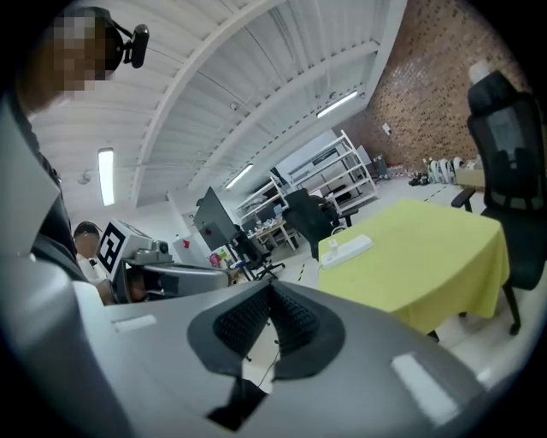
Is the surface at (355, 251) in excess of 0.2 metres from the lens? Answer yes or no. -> yes
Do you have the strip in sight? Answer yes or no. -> yes
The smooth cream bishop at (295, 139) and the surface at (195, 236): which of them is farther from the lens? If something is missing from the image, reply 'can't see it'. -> can't see it
